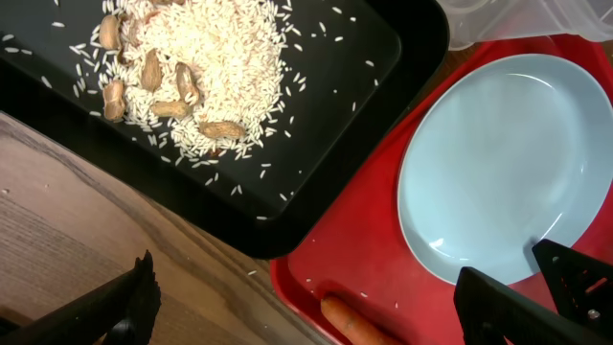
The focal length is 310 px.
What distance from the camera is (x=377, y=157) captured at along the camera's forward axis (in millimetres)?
234

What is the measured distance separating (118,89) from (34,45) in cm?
5.2

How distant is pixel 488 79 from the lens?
0.231 metres

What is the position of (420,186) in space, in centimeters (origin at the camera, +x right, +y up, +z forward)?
(9.0, -1.0, 24.6)

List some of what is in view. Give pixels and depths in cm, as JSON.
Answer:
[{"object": "plate", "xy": [508, 172], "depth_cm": 25.6}, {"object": "red tray", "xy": [383, 279], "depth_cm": 26.5}]

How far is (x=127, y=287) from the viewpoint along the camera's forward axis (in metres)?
0.080

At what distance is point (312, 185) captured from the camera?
8.90 inches

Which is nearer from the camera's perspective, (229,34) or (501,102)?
(229,34)

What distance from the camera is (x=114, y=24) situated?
7.26 inches

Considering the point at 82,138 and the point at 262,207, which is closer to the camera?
the point at 82,138

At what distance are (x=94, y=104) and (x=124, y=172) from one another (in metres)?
0.054

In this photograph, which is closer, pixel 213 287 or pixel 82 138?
pixel 82 138

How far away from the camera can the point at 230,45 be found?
0.647 feet

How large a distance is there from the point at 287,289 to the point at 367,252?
0.071 metres

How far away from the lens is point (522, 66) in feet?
0.732

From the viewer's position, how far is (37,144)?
7.87 inches

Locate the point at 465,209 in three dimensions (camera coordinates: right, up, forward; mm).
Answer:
(132, -30, 258)

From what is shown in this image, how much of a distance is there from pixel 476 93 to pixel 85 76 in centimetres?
26.8
